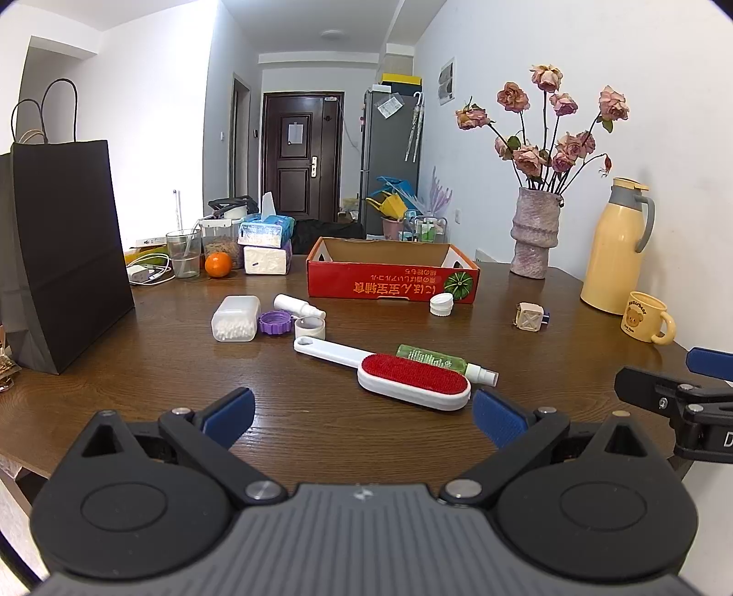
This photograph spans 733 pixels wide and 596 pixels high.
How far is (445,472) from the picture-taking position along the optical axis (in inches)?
10.90

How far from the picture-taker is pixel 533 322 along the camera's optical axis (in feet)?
1.790

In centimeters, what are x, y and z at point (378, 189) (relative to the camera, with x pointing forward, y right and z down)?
(315.8, 12.7, -112.0)

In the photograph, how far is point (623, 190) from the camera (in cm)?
57.6

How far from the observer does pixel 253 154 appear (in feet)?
13.675

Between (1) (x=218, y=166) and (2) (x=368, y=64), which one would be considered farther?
(2) (x=368, y=64)

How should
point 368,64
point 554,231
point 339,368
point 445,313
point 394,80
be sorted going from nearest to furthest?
1. point 339,368
2. point 445,313
3. point 554,231
4. point 394,80
5. point 368,64

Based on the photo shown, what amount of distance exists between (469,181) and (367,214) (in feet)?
4.929

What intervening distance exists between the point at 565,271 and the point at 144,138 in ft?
10.746

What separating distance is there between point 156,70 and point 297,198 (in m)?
2.887

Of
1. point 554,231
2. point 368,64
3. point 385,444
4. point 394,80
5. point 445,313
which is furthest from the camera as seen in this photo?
point 368,64

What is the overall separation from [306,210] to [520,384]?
4838mm

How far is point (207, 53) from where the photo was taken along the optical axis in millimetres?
2129

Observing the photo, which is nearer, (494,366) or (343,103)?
(494,366)

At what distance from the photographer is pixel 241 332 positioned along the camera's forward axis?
0.471 meters

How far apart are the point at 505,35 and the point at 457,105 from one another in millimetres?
806

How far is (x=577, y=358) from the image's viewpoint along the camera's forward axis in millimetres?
465

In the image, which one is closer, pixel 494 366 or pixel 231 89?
pixel 494 366

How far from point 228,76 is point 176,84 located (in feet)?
2.562

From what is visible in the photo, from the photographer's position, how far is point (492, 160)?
1614mm

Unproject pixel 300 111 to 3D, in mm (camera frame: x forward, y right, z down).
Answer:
(4297, -921, -2796)

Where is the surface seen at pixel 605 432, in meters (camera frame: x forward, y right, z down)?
(0.073, 0.067, 0.035)

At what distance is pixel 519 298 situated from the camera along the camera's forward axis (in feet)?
2.307
